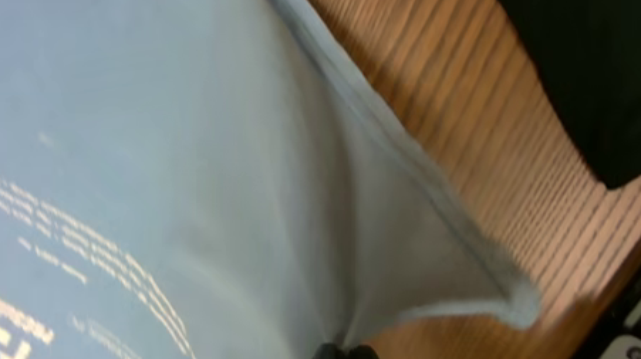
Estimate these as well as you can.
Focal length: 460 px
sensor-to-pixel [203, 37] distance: 11.1 inches
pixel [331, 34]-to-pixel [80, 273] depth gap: 2.3 inches
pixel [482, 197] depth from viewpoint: 11.0 inches
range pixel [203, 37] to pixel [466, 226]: 7.8 inches
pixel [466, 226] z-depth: 11.2 inches
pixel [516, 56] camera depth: 10.2 inches
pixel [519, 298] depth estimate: 11.3 inches
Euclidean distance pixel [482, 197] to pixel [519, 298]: 2.8 inches
